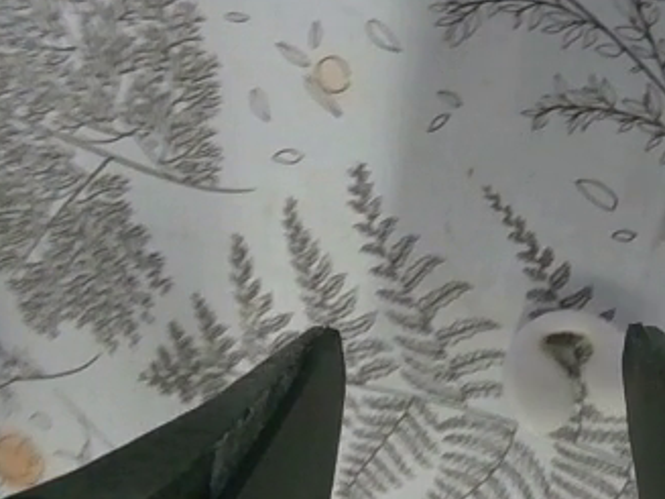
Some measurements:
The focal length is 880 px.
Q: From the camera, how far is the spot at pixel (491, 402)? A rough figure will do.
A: 18cm
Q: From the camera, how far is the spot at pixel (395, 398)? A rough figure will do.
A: 20cm
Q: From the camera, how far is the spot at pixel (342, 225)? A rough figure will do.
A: 19cm
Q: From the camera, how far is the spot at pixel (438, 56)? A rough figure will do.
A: 17cm
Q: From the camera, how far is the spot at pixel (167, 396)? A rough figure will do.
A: 23cm
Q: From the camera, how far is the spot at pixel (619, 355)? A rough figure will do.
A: 17cm
